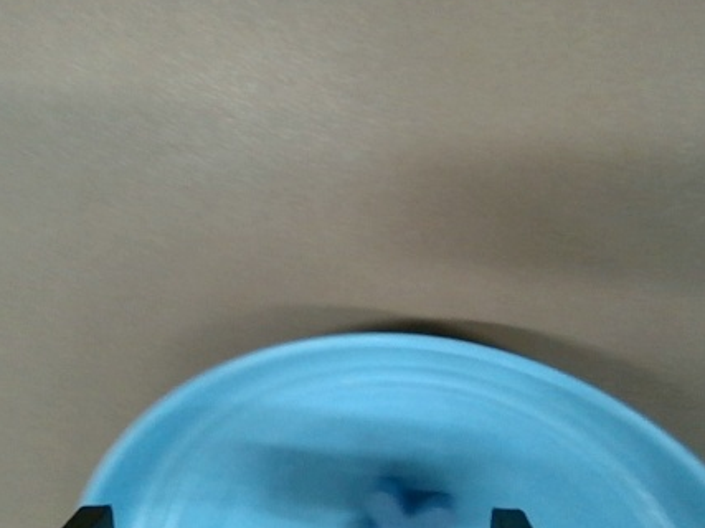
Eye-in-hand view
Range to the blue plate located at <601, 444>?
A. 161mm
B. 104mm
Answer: A. 161mm
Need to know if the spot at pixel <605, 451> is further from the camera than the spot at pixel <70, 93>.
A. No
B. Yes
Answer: A. No
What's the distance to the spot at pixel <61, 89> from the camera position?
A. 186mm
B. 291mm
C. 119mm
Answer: A. 186mm
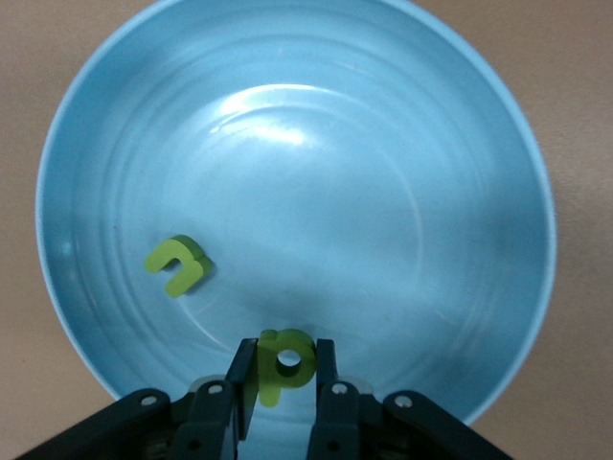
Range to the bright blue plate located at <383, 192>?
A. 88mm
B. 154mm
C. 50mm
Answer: B. 154mm
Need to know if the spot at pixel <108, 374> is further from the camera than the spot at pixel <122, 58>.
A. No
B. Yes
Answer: B. Yes
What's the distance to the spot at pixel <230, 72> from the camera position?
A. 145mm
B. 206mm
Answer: A. 145mm
